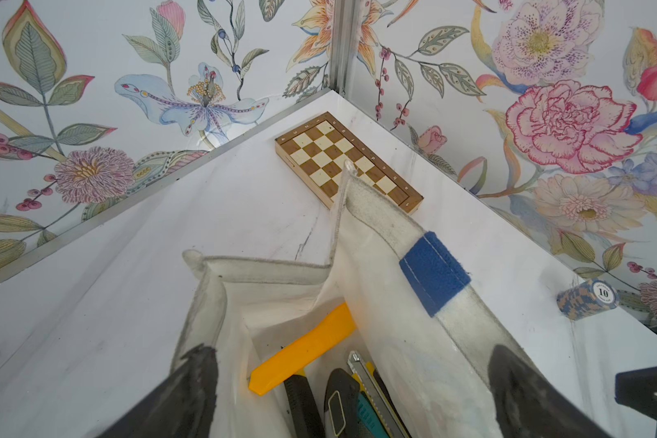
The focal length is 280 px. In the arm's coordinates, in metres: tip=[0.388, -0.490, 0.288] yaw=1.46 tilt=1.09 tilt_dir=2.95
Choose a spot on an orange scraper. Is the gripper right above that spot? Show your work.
Orange scraper: at (305, 345)
Spot straight below the gripper: (319, 398)
Offset right in the picture ≈ -0.020 m
Offset up in the picture ≈ 0.042 m
Picture right, in the arm's axes = (cos(yaw), sin(yaw)) = (cos(1.46), sin(1.46)) = (0.111, 0.994)
Picture up, in the arm's axes = (-sin(yaw), cos(yaw)) = (-0.994, 0.111)
Move = offset right × picture right + offset up × picture up = -0.020 × (0.111, 0.994) + 0.042 × (-0.994, 0.111) = (-0.044, -0.015) m
New position = tip + move = (0.388, -0.490) + (-0.044, -0.015) = (0.344, -0.505) m
Length of the move = √((-0.044)² + (-0.015)²) = 0.046 m
Lined up (within 0.02 m)? 0.046 ≥ 0.02, so no
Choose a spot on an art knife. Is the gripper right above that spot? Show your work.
Art knife: at (375, 393)
Spot straight below the gripper: (319, 398)
Offset right in the picture ≈ 0.064 m
Offset up in the picture ≈ 0.005 m
Picture right, in the arm's axes = (cos(yaw), sin(yaw)) = (cos(1.46), sin(1.46)) = (0.111, 0.994)
Picture up, in the arm's axes = (-sin(yaw), cos(yaw)) = (-0.994, 0.111)
Move = offset right × picture right + offset up × picture up = 0.064 × (0.111, 0.994) + 0.005 × (-0.994, 0.111) = (0.002, 0.064) m
New position = tip + move = (0.388, -0.490) + (0.002, 0.064) = (0.390, -0.426) m
Length of the move = √(0.002² + 0.064²) = 0.064 m
Lined up (within 0.02 m)? 0.064 ≥ 0.02, so no
